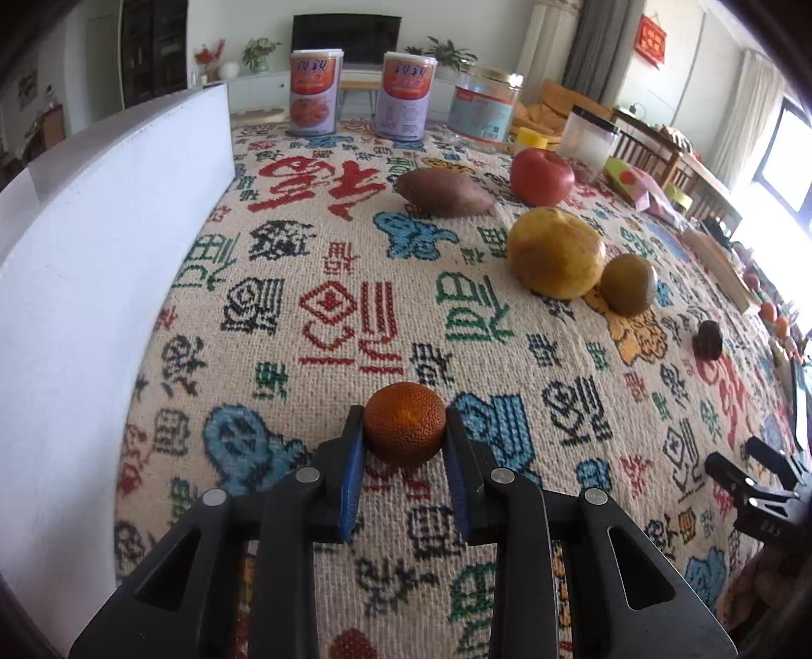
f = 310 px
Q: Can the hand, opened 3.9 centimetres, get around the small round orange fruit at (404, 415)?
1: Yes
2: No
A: 1
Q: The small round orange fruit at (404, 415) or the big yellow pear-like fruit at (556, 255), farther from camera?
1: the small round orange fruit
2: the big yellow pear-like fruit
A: 2
